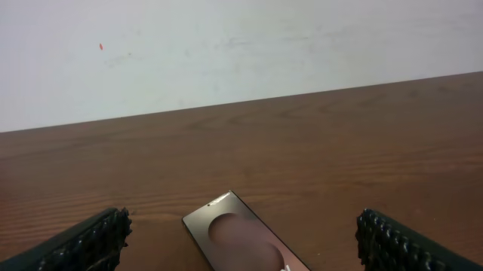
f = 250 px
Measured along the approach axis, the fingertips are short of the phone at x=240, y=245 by 11.9 centimeters.
